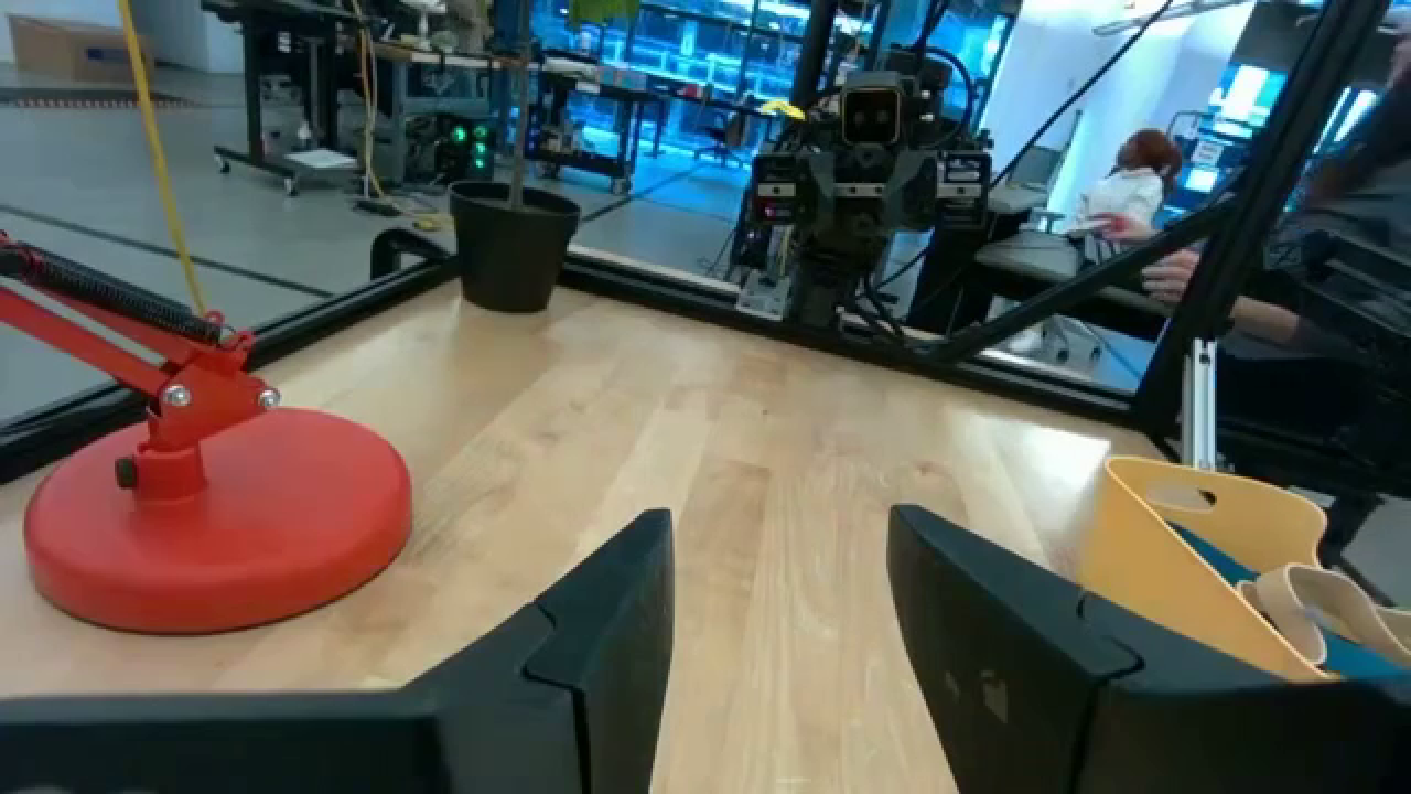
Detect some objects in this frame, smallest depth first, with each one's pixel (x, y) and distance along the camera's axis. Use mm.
red desk lamp: [230, 508]; 304 mm
yellow bag: [1132, 556]; 380 mm
black plant pot: [510, 261]; 628 mm
cardboard box: [80, 51]; 4181 mm
black workbench: [669, 89]; 4370 mm
black workbench: [554, 91]; 4573 mm

